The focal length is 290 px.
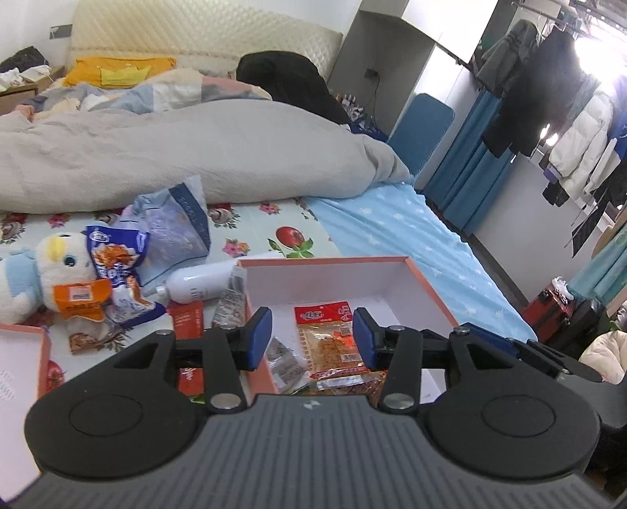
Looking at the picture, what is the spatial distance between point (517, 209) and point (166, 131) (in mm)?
2374

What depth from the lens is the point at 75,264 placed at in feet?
1.048

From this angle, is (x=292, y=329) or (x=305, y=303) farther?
(x=305, y=303)

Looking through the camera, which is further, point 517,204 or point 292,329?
point 517,204

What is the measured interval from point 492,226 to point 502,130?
3.723 feet

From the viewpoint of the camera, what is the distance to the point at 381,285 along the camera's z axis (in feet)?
1.935

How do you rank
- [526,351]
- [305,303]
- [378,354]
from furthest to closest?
1. [305,303]
2. [526,351]
3. [378,354]

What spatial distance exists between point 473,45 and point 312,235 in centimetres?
200.9

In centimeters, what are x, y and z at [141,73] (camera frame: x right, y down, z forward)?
(-86.1, -87.0, 109.8)

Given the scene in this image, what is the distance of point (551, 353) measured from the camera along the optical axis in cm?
16.6

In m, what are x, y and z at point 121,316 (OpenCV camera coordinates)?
(-0.278, 0.102, 0.353)

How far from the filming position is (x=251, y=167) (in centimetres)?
68.3

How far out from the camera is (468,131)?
2.095 metres

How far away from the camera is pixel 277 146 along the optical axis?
77.8 cm

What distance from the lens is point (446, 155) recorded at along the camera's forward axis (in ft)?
7.541

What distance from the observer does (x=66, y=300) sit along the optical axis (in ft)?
0.954

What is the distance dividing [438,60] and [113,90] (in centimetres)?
195.0

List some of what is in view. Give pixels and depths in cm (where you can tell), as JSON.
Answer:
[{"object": "pink-rimmed box", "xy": [423, 284], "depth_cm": 51.7}, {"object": "plush toy", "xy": [42, 274]}, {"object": "floral sheet", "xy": [250, 227], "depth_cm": 64.5}, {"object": "orange packet", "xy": [80, 297], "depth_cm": 30.7}, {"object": "grey-clear small packet", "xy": [285, 361]}]
